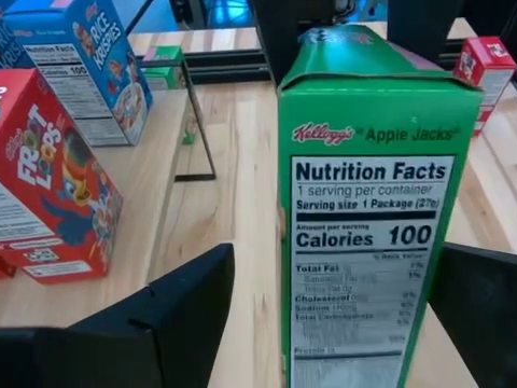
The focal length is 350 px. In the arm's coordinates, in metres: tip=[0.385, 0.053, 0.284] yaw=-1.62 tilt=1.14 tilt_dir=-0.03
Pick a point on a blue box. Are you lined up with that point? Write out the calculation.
Blue box: at (69, 33)
Going straight down, the gripper lands at: (324, 258)
Offset right in the picture ≈ -0.162 m
Offset up in the picture ≈ 0.181 m
Picture right, in the arm's axes = (cos(yaw), sin(yaw)) = (cos(-1.62), sin(-1.62)) = (-0.049, -0.999)
Picture up, in the arm's axes = (-sin(yaw), cos(yaw)) = (0.999, -0.049)
Move = offset right × picture right + offset up × picture up = -0.162 × (-0.049, -0.999) + 0.181 × (0.999, -0.049) = (0.189, 0.153) m
Target = tip + move = (0.385, 0.053) + (0.189, 0.153) = (0.574, 0.206) m
Length of the move = √(0.189² + 0.153²) = 0.243 m
Lined up (within 0.02 m)? 0.243 ≥ 0.02, so no
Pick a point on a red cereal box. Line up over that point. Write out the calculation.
Red cereal box: at (486, 66)
Going straight down, the gripper lands at: (324, 258)
Offset right in the picture ≈ 0.230 m
Offset up in the picture ≈ 0.364 m
Picture right, in the arm's axes = (cos(yaw), sin(yaw)) = (cos(-1.62), sin(-1.62)) = (-0.049, -0.999)
Picture up, in the arm's axes = (-sin(yaw), cos(yaw)) = (0.999, -0.049)
Move = offset right × picture right + offset up × picture up = 0.230 × (-0.049, -0.999) + 0.364 × (0.999, -0.049) = (0.352, -0.248) m
Target = tip + move = (0.385, 0.053) + (0.352, -0.248) = (0.737, -0.195) m
Length of the move = √(0.352² + (-0.248)²) = 0.431 m
Already lined up (within 0.02 m)? 0.431 ≥ 0.02, so no
